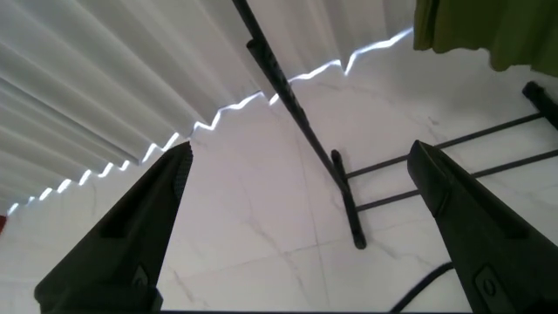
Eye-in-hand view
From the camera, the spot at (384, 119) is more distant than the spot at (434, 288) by 1.2 feet.
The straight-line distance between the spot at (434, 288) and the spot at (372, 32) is 3.7 feet.
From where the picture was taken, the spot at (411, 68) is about 4.2 feet away.
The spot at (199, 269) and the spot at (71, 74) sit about 3.5 feet from each other.
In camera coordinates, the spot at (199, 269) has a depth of 4.0 feet.
